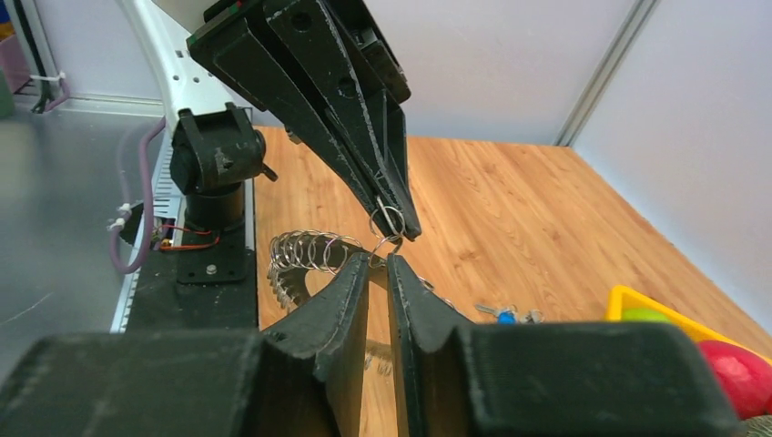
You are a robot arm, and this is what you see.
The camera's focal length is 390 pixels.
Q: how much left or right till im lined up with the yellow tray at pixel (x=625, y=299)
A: 297mm to the right
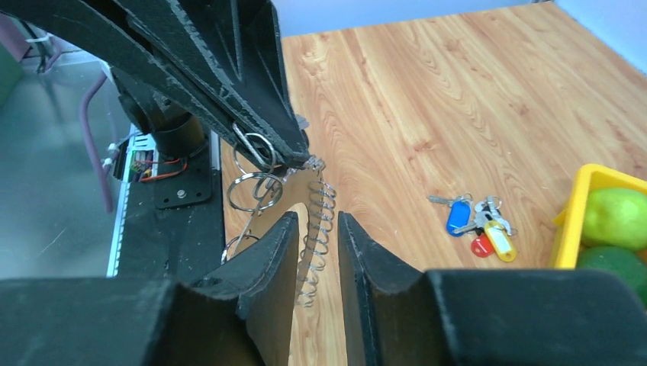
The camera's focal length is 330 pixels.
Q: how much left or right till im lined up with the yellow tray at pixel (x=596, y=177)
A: 311mm to the right
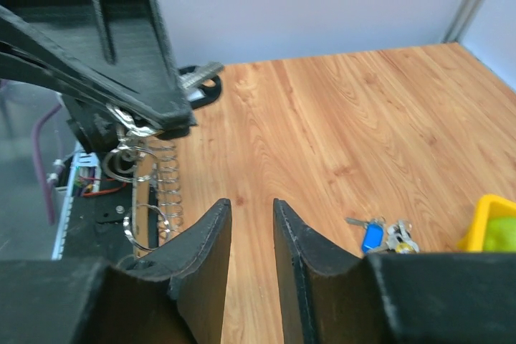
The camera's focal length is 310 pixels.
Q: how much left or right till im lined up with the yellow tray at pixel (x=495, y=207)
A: 303mm to the right
